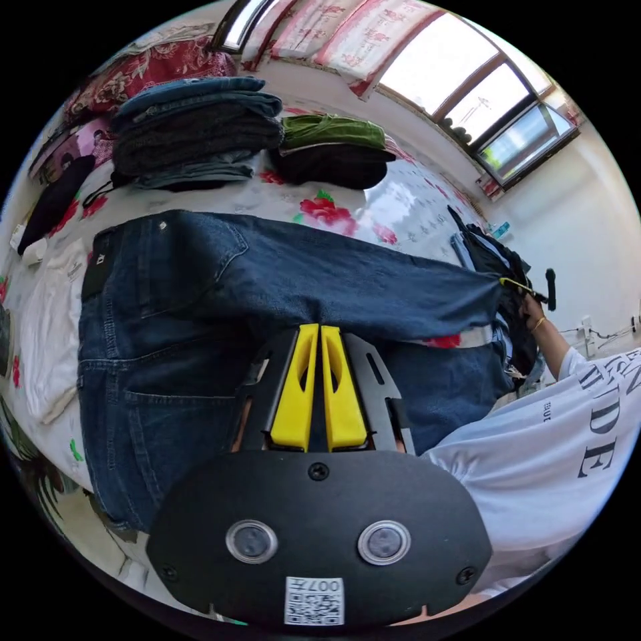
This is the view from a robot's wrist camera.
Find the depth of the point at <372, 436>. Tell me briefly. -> Maybe 61 mm.
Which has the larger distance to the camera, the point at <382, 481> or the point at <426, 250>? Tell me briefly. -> The point at <426, 250> lies farther out.
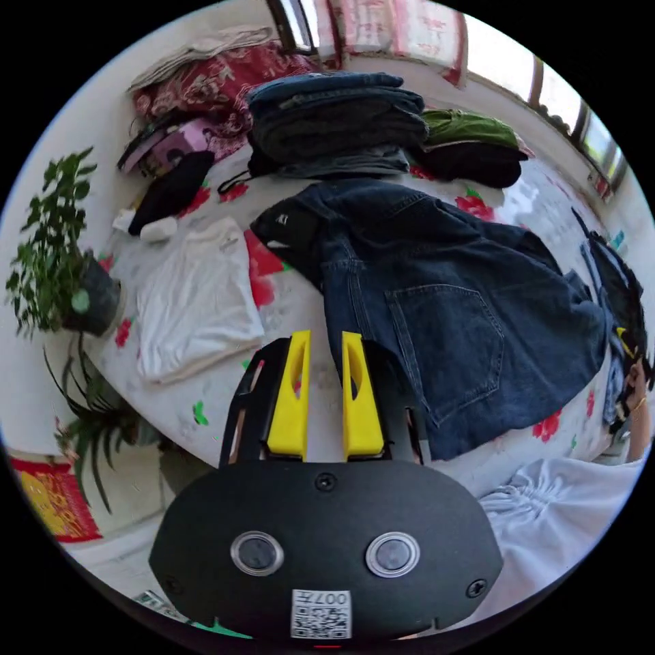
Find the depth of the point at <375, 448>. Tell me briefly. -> Maybe 61 mm.
